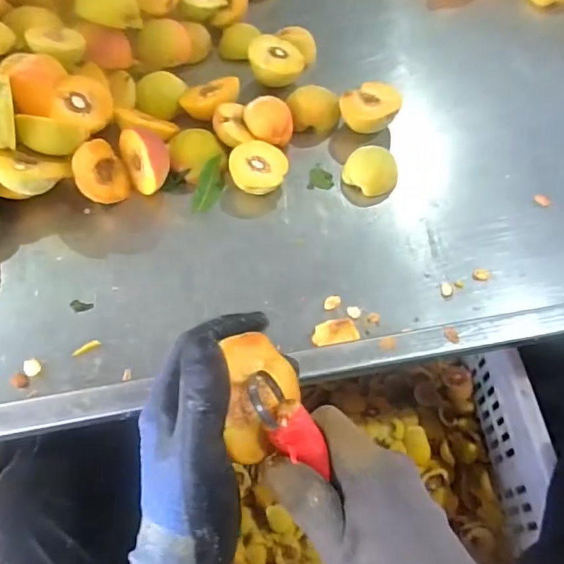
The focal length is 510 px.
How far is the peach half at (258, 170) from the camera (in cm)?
50.7
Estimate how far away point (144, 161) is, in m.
0.474
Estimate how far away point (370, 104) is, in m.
0.526
